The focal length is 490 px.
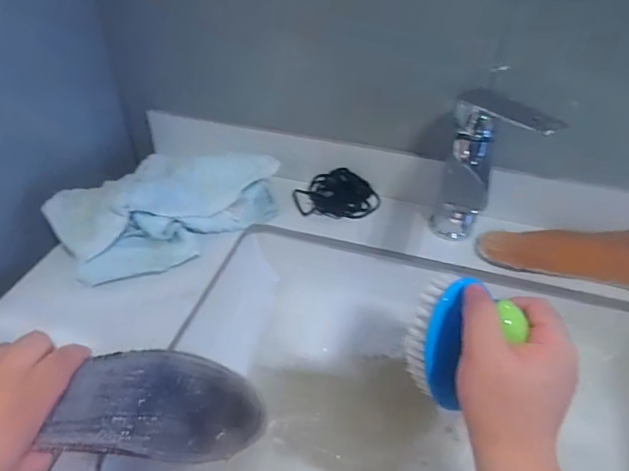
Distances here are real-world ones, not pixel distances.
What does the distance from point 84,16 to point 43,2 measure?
0.053 m

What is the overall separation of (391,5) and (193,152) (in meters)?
0.392

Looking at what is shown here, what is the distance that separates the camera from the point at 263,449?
0.446 m

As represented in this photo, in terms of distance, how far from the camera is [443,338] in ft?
1.179

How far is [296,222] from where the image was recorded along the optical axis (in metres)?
0.563

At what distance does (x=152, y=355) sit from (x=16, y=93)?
32.3 centimetres

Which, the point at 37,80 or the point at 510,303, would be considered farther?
the point at 37,80

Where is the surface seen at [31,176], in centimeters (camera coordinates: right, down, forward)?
(-32.2, -6.7, 55.6)

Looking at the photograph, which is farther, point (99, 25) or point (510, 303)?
point (99, 25)

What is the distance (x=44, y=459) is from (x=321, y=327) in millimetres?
314

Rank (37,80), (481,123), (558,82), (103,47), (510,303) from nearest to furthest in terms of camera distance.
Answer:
1. (510,303)
2. (481,123)
3. (37,80)
4. (103,47)
5. (558,82)

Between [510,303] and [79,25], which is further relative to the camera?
[79,25]

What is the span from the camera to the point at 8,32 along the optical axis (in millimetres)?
473

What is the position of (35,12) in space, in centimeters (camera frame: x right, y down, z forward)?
(-28.1, -22.5, 49.2)

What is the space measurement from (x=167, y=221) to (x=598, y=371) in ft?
1.598

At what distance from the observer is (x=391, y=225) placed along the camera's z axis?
21.90 inches

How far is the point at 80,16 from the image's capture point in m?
0.541

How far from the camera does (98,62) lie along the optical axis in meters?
0.581

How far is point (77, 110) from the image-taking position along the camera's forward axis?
58.0 cm

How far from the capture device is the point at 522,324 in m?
0.333

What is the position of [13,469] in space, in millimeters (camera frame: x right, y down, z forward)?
(-182, 141, 295)

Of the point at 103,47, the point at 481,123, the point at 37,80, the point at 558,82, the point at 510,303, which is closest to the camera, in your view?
the point at 510,303

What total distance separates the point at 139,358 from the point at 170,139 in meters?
0.339
